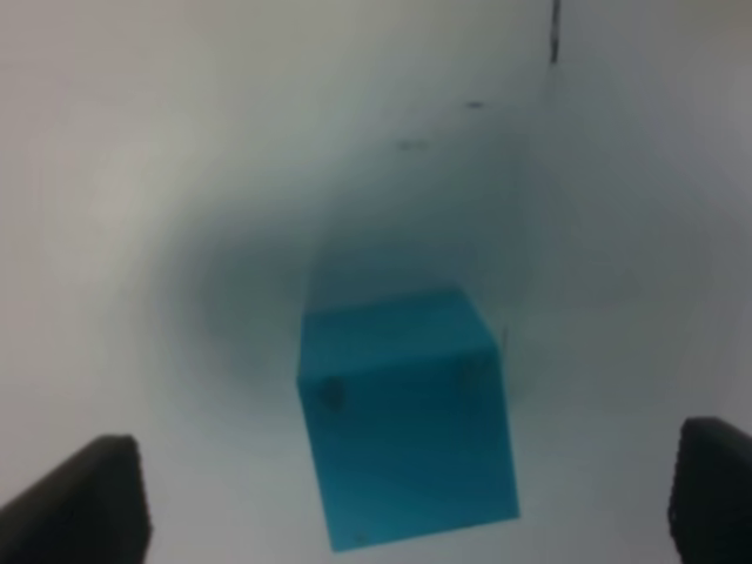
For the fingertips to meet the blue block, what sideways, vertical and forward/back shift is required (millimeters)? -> 1 millimeter to the right, 3 millimeters up, 21 millimeters forward.
